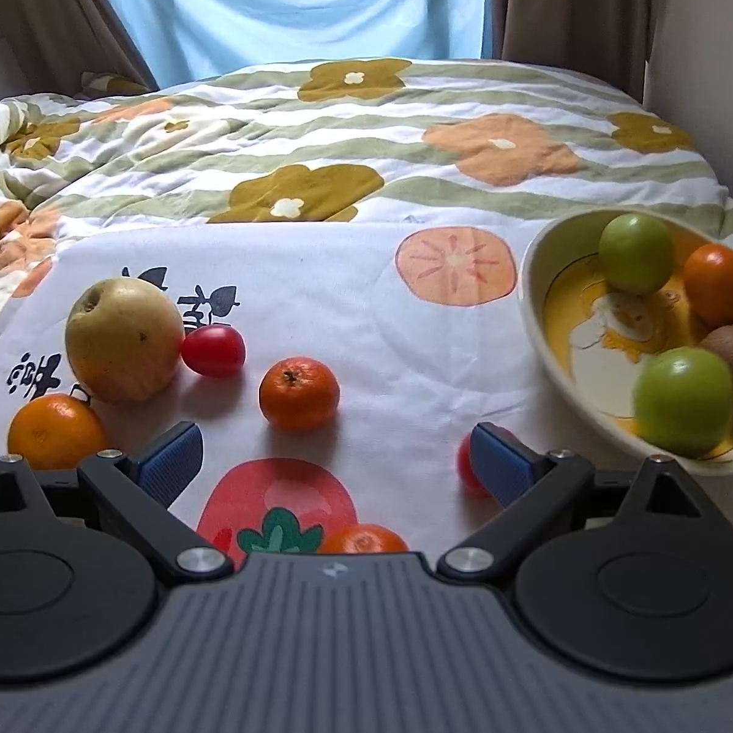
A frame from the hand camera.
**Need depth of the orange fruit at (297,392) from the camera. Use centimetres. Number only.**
21.4

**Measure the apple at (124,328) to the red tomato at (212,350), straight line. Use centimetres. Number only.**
5.0

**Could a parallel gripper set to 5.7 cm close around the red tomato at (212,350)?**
Yes.

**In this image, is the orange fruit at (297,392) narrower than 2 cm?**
No.

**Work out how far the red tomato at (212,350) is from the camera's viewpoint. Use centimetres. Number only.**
24.5

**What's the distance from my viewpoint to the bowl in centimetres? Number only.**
26.3

